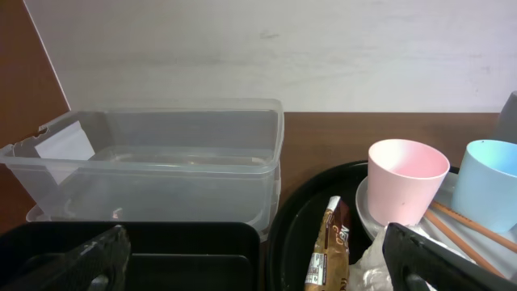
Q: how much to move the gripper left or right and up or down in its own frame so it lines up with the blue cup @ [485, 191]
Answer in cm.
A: 23.2cm to the right and 8.6cm down
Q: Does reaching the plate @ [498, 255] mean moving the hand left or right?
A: right
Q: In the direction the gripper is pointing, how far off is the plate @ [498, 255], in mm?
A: 122mm
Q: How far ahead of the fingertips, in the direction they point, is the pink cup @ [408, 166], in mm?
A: 189mm
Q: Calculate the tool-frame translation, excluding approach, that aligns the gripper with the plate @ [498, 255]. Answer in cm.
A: 24.7cm to the right and 14.7cm down
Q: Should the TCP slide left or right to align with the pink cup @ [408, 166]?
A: right
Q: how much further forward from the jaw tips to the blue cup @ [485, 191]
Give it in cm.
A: 14.8cm
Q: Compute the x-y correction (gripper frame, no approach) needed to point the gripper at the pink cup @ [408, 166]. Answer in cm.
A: 17.2cm to the right and 8.0cm down
